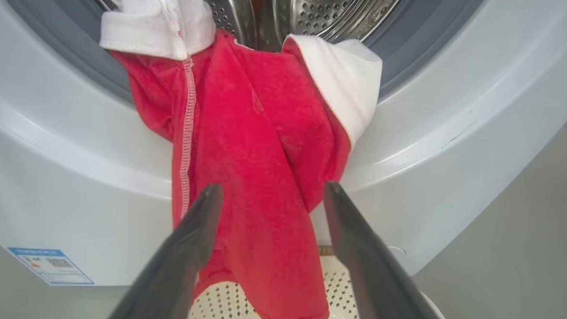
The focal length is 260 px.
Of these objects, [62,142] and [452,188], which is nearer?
[62,142]

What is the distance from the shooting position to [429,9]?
0.519 ft

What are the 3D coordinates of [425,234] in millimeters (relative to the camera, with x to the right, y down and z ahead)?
(175, 92, 321)

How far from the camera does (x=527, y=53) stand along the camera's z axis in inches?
6.88

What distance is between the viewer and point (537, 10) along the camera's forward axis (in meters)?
0.157

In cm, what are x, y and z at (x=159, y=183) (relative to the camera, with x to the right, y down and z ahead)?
(-11.7, 2.3, 23.4)

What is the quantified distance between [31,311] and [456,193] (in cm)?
59.1

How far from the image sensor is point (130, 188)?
22.7 cm

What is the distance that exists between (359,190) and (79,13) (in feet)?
0.918

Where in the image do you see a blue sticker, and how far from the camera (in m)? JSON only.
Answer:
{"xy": [50, 265], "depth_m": 0.309}

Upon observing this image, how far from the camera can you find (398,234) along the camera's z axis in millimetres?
316

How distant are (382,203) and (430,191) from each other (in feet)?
0.157

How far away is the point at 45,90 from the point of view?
164 mm

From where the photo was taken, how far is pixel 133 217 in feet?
0.816

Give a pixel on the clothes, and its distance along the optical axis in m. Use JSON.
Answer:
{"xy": [250, 174], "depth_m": 0.170}

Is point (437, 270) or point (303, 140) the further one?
point (437, 270)

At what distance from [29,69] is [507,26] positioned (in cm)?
32.3

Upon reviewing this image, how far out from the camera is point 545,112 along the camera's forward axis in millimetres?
199

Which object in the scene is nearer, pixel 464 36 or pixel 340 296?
pixel 464 36
